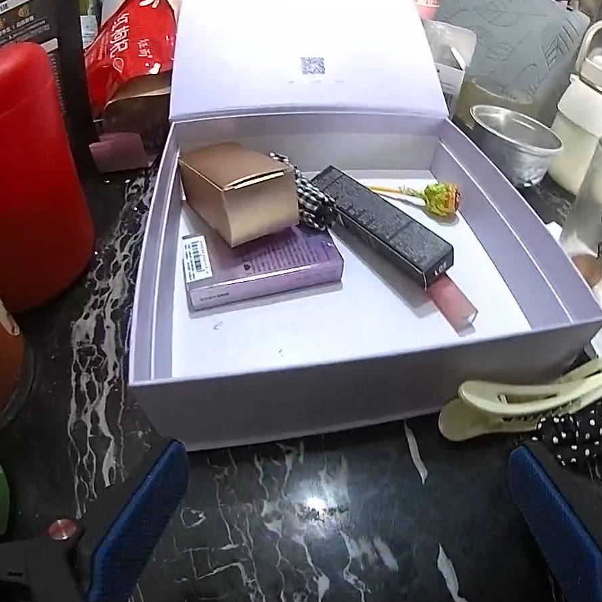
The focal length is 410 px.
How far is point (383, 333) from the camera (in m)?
0.227
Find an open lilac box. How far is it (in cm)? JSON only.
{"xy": [347, 387], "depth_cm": 16.1}
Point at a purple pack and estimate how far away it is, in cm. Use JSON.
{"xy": [265, 269], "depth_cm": 22.5}
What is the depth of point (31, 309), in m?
0.211
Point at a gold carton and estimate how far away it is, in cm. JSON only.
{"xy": [240, 192], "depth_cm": 20.5}
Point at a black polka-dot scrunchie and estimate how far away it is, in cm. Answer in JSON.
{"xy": [594, 427], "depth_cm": 17.6}
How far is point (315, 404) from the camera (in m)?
0.167
